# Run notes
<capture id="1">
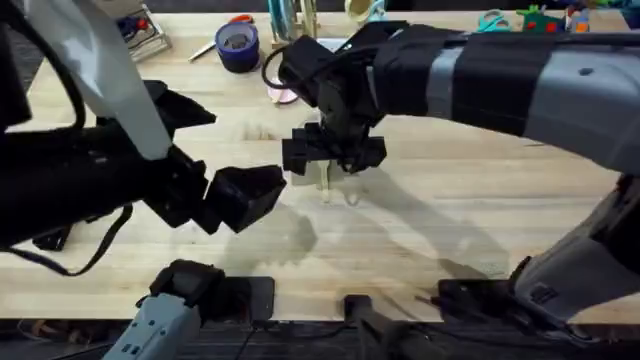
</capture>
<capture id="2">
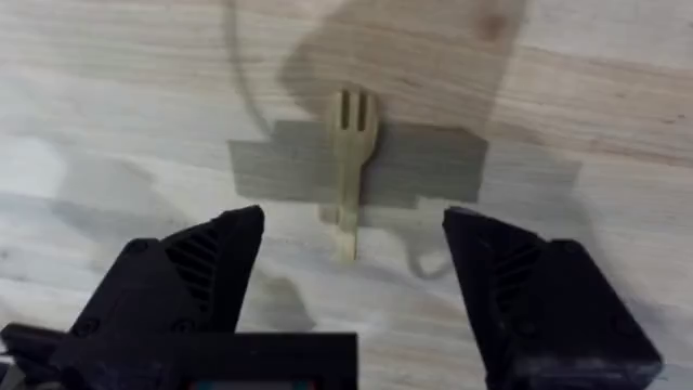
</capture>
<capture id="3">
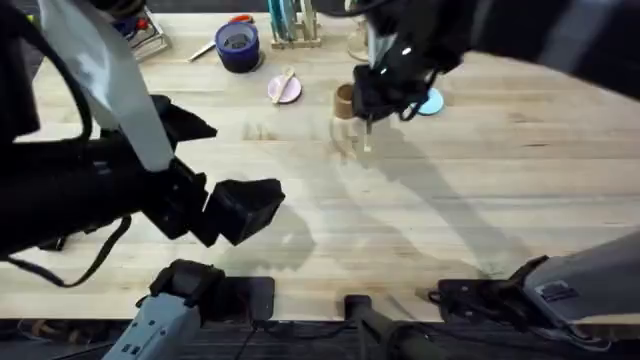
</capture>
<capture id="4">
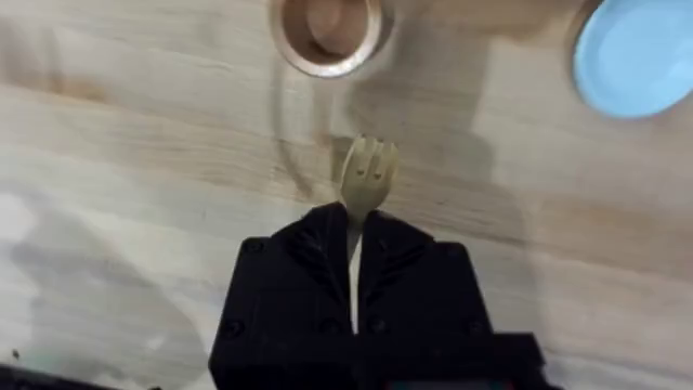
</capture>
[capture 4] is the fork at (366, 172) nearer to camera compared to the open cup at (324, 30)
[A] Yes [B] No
A
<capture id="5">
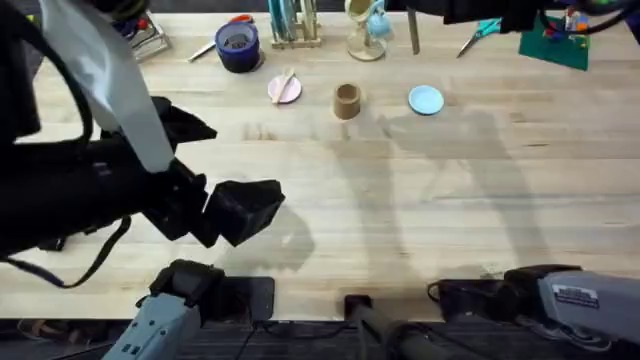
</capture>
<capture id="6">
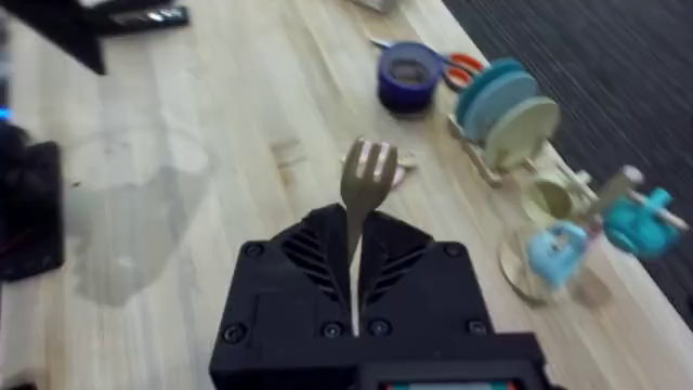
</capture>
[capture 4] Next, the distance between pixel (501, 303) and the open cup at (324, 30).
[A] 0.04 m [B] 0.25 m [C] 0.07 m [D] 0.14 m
B
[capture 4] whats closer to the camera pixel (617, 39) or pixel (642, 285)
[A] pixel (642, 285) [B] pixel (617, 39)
B
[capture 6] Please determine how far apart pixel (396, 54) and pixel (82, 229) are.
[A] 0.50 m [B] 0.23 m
A
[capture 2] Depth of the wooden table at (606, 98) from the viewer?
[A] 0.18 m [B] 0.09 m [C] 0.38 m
A
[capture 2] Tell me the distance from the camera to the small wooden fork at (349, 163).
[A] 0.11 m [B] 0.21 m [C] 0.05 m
B
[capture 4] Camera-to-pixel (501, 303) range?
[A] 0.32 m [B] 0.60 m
A
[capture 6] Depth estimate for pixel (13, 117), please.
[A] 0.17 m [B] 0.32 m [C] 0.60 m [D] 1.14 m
C
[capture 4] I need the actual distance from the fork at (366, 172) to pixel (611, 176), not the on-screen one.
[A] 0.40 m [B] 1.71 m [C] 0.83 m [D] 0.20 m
D
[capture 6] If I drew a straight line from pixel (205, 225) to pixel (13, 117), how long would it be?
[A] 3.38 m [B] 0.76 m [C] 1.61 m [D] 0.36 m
D
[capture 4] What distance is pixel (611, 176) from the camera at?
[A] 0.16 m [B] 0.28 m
B
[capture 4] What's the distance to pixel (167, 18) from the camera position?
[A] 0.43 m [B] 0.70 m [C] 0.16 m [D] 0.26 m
D
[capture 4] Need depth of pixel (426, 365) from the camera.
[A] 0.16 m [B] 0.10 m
B
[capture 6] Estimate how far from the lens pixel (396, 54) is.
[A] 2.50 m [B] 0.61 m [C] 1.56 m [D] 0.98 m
B
